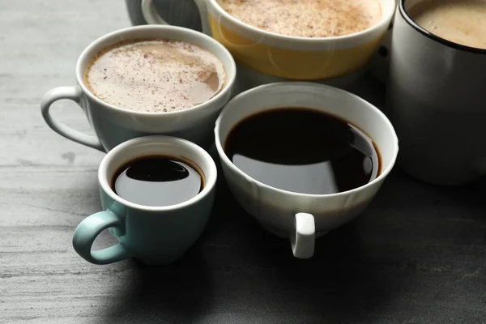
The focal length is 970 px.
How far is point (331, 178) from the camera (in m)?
0.540
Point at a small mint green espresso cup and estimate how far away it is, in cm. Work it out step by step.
Position in the image: (146, 220)
Edges: (92, 262), (206, 152)
Size in the image = √((206 - 92)² + (262 - 152)²) = 158 px
Physical size ≈ 8.3 cm
Distance = focal length · physical size / size in the image = 970 · 8.3 / 158 = 51.0 cm
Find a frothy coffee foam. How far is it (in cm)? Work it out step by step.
Position in the image: (155, 75)
Edges: (85, 75), (224, 75)
Size in the image = 224 - 85 = 139 px
Physical size ≈ 8.1 cm
Distance = focal length · physical size / size in the image = 970 · 8.1 / 139 = 56.5 cm
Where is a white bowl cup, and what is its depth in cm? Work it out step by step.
Position in the image: (297, 205)
Edges: (294, 255), (321, 85)
Size in the image = √((321 - 294)² + (255 - 85)²) = 172 px
Physical size ≈ 9.3 cm
Distance = focal length · physical size / size in the image = 970 · 9.3 / 172 = 52.4 cm
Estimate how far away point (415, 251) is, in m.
0.555
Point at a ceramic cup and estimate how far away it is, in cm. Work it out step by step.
Position in the image: (141, 121)
Edges: (42, 115), (233, 81)
Size in the image = √((233 - 42)² + (115 - 81)²) = 194 px
Physical size ≈ 10.9 cm
Distance = focal length · physical size / size in the image = 970 · 10.9 / 194 = 54.5 cm
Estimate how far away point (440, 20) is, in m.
0.575
